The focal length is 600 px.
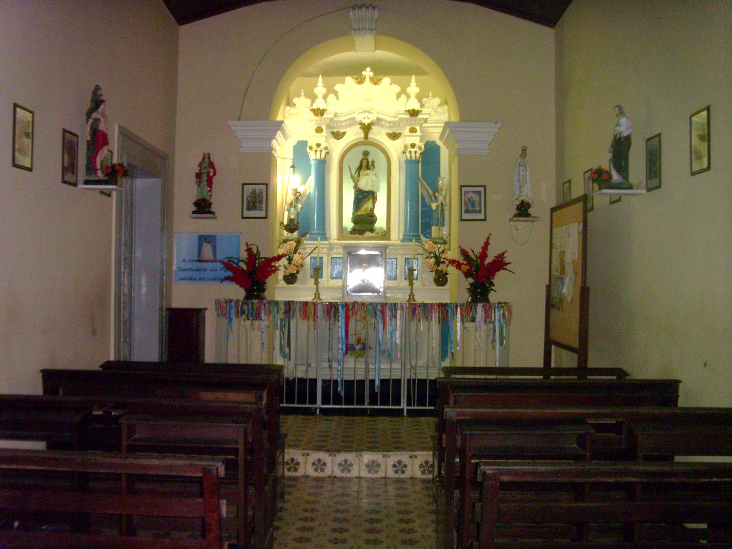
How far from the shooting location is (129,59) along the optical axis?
5605 mm

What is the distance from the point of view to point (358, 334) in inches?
315

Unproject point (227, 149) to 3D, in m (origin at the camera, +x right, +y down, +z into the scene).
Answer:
(-1.60, -1.44, 6.93)

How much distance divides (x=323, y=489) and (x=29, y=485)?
2.06 meters

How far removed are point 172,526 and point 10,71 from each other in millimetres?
2957

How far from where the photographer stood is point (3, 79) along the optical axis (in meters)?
3.72

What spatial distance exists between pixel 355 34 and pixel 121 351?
4304 millimetres

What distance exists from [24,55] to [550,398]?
3974 millimetres

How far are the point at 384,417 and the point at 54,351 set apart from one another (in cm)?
293

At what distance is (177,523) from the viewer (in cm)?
294

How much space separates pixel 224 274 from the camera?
6836 mm

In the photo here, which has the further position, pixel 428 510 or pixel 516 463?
pixel 428 510

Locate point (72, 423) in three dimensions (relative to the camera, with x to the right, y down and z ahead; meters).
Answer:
(-1.43, 0.73, 2.94)

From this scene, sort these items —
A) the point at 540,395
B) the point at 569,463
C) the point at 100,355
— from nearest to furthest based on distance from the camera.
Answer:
1. the point at 569,463
2. the point at 540,395
3. the point at 100,355

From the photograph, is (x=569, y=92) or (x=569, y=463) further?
(x=569, y=92)

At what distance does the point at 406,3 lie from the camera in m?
6.95

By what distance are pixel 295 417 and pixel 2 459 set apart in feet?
12.4

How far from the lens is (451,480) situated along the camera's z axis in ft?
9.71

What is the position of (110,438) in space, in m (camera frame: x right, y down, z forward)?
(-1.48, 0.95, 3.48)

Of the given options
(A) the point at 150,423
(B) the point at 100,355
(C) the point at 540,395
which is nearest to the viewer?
(A) the point at 150,423

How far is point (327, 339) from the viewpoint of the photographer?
26.7ft

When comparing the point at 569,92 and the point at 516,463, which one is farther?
the point at 569,92

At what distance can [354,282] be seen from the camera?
773 centimetres
